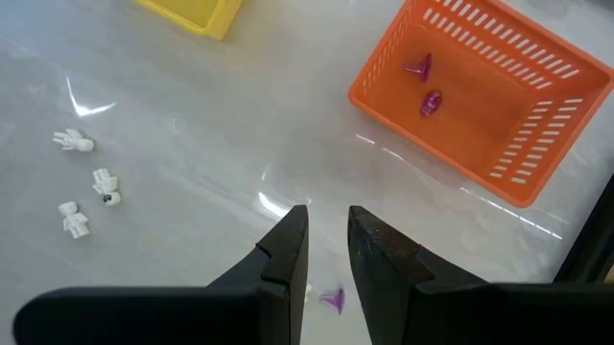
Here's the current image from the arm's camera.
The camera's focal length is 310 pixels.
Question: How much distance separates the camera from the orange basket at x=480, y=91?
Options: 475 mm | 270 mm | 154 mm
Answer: 270 mm

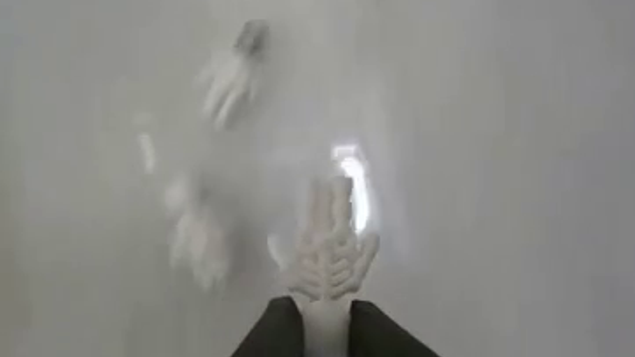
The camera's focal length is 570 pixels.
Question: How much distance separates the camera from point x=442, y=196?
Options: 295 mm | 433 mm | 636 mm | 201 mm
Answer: 201 mm

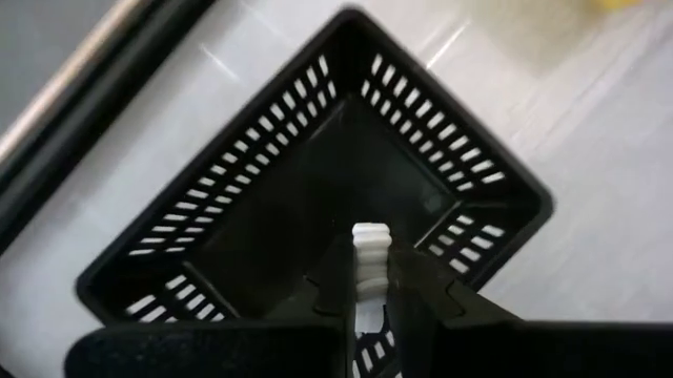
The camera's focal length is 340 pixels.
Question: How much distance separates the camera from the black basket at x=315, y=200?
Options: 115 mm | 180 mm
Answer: 180 mm

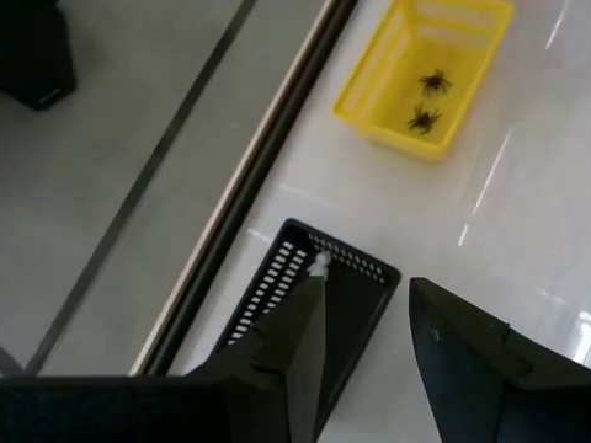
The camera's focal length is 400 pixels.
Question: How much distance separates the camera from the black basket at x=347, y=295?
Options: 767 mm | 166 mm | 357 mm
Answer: 357 mm

